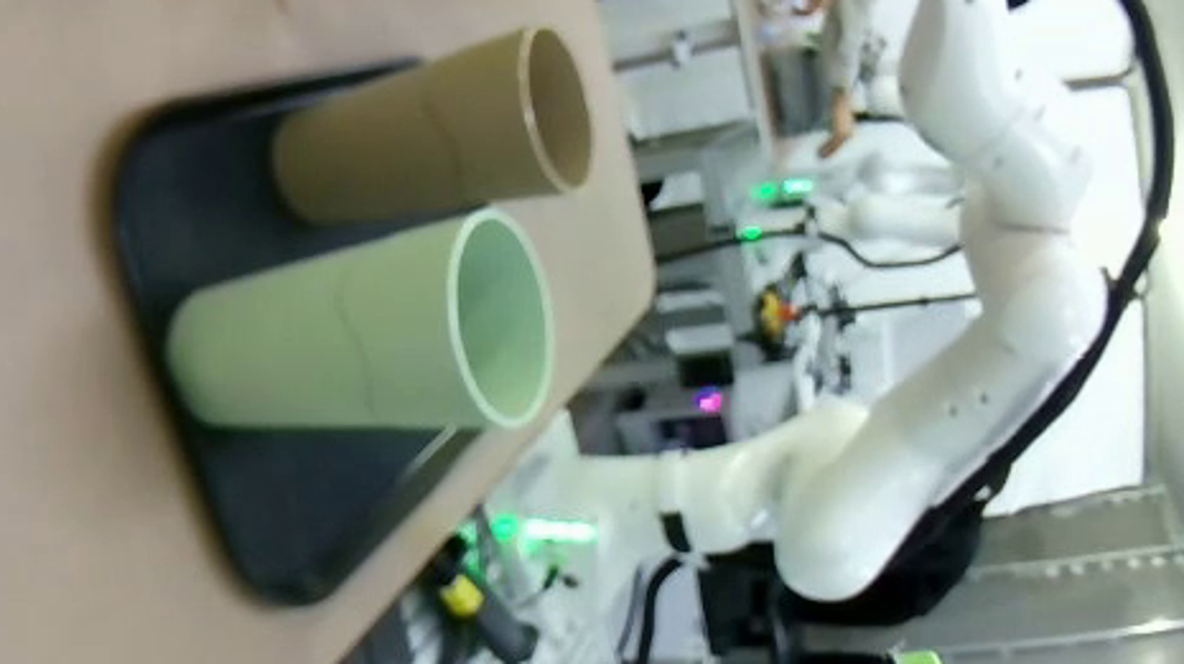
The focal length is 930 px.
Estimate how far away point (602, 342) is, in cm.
89.9
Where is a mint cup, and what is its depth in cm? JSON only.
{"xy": [413, 329], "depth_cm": 33.1}
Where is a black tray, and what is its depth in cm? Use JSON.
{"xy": [299, 499], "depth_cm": 47.5}
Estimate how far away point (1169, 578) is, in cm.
349.7
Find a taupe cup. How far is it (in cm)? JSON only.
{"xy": [474, 125], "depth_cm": 41.6}
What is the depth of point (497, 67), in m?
0.410
